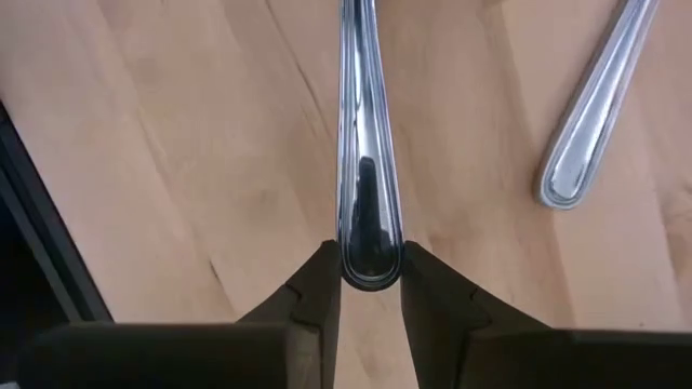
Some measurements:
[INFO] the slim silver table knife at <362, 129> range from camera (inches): 4
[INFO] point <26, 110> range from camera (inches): 6
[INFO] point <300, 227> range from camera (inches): 6
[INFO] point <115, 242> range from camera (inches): 6
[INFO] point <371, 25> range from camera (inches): 4
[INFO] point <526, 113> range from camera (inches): 6
